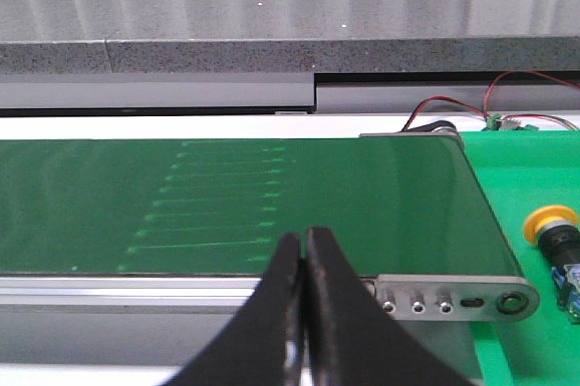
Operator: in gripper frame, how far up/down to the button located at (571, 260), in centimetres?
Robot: Down: 11 centimetres
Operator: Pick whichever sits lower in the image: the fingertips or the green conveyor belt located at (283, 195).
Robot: The fingertips
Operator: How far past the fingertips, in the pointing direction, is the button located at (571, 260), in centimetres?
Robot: ~17 centimetres
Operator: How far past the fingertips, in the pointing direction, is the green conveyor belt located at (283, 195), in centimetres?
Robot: ~19 centimetres
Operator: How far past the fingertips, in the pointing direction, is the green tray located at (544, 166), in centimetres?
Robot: ~32 centimetres
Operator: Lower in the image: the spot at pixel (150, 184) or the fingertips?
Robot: The fingertips
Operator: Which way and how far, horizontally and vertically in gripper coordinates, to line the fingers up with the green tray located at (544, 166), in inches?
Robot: Right: 9 inches, down: 5 inches
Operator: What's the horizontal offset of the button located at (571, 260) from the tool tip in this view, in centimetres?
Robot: Right: 17 centimetres
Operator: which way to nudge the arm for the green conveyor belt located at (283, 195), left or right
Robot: Left
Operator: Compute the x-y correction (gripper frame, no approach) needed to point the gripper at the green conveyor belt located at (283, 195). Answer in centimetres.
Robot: Left: 2 centimetres, down: 8 centimetres
